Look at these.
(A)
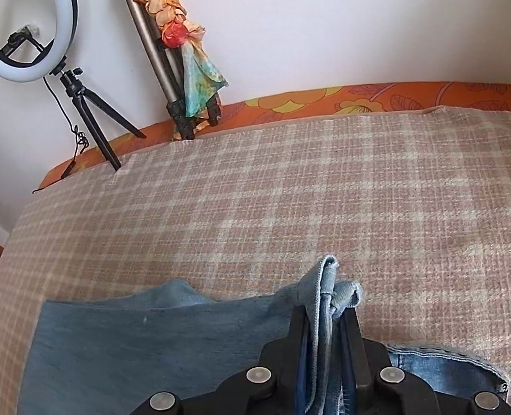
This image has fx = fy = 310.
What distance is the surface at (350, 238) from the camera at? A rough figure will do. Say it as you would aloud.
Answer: Two hundred sixty-eight millimetres
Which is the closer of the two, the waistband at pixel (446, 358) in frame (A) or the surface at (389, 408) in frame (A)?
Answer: The surface at (389, 408) in frame (A)
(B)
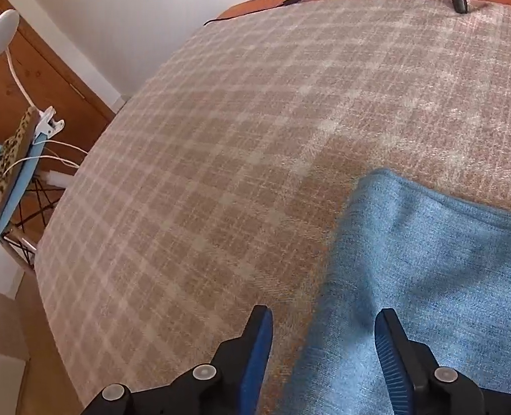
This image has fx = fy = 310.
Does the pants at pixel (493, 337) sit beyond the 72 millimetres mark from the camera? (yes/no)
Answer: Yes
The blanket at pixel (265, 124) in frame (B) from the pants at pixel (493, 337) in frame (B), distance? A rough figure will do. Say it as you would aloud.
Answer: Two hundred twenty-six millimetres
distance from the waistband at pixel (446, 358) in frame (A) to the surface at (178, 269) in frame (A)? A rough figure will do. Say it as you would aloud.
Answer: Two hundred sixty-six millimetres
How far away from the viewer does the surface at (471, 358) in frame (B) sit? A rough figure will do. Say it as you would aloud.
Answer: One hundred millimetres
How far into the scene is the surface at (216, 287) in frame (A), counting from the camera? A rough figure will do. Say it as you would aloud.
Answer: Two hundred ninety-two millimetres
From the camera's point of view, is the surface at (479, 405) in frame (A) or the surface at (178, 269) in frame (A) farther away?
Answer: The surface at (178, 269) in frame (A)
